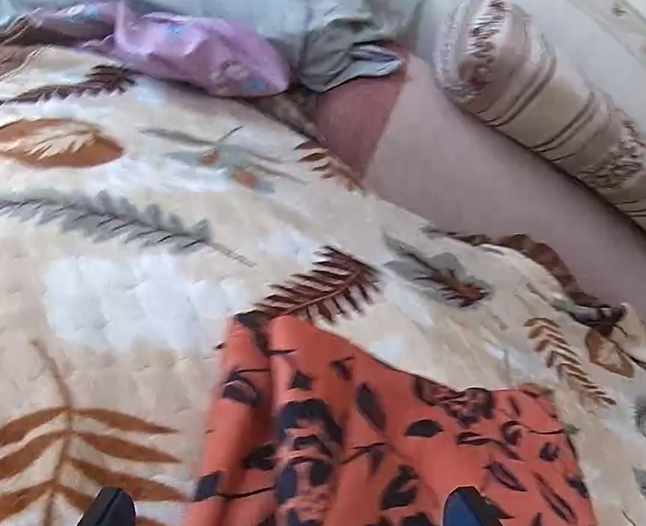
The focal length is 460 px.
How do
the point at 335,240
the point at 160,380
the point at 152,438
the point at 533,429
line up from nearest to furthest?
the point at 152,438
the point at 160,380
the point at 533,429
the point at 335,240

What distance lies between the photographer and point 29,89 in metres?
0.431

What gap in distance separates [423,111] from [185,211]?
1.345 ft

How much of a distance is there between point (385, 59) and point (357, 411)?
0.571 metres

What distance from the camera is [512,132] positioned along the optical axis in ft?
2.012

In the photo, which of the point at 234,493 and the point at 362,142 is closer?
the point at 234,493

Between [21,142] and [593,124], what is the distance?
2.161ft

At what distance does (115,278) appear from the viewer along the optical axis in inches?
10.21

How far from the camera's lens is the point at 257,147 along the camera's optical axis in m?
0.533

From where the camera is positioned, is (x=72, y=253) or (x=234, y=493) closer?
(x=234, y=493)

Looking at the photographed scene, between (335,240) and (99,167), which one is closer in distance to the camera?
(99,167)

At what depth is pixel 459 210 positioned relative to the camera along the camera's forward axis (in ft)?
2.131

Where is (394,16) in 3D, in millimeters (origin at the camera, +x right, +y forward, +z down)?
(130, 724, -442)

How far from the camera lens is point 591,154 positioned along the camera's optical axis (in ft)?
1.851

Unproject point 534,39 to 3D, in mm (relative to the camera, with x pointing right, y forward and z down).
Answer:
(289, 535, -323)

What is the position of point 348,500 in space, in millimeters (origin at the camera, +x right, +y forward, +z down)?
(10, 148, 84)

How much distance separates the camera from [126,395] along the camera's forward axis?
0.197 m

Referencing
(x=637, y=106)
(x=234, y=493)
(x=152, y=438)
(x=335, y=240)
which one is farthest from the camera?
(x=637, y=106)

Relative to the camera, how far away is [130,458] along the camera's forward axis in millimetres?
170

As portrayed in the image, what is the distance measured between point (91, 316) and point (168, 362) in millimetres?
51

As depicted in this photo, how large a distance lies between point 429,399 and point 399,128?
473 mm

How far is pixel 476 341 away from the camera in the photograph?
410 mm

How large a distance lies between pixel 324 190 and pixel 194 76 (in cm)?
20.8
